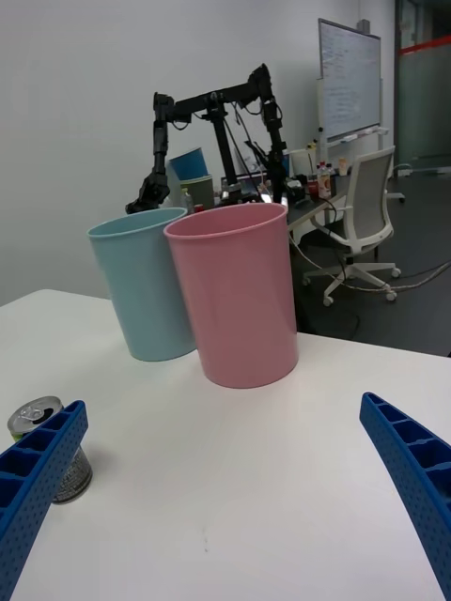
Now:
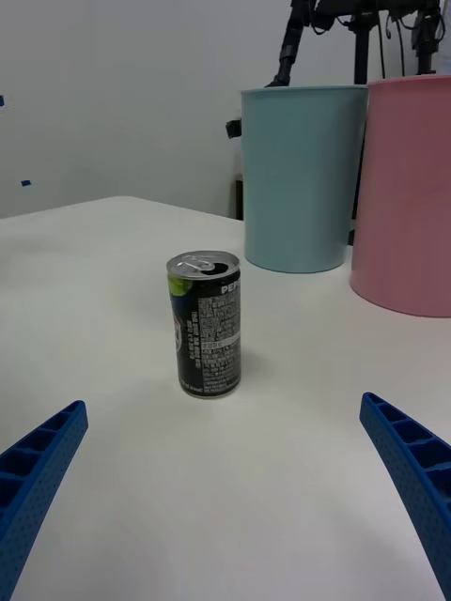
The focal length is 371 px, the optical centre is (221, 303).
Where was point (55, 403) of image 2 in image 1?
out of view
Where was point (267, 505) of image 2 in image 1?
[81, 584]
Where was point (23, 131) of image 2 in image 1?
out of view
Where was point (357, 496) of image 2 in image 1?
[142, 563]
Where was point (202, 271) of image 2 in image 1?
[33, 421]
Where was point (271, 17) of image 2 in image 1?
[165, 88]
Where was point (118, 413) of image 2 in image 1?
out of view
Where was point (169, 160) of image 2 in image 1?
hidden
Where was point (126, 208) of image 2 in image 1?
[42, 305]
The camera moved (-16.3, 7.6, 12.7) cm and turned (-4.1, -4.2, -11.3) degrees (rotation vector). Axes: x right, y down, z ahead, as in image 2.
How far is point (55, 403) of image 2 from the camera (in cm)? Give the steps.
In image 1: out of view, so can't triangulate
Depth ≈ 28.7 cm
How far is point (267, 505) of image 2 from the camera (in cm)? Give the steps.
In image 1: (81, 584)
Lens distortion: too large to triangulate
Depth ≈ 20.7 cm
